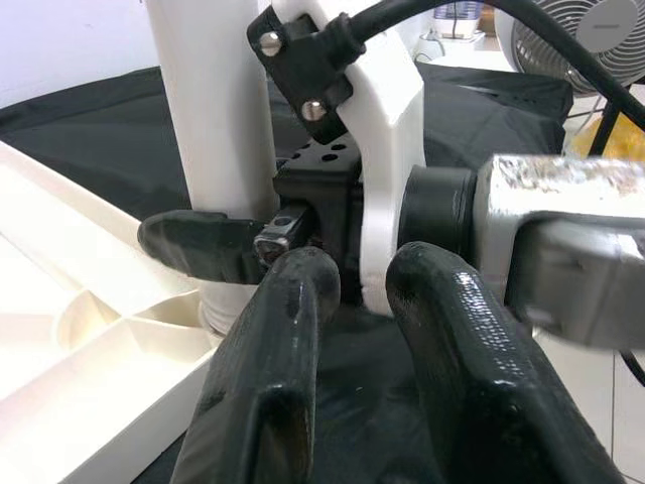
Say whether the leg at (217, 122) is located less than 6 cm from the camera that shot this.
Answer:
nope
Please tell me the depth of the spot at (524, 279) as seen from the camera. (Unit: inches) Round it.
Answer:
4
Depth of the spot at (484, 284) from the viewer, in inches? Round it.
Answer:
3
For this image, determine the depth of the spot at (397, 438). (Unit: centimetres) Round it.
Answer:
16
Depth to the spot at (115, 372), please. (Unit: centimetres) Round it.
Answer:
18
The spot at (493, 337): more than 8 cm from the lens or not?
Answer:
nope
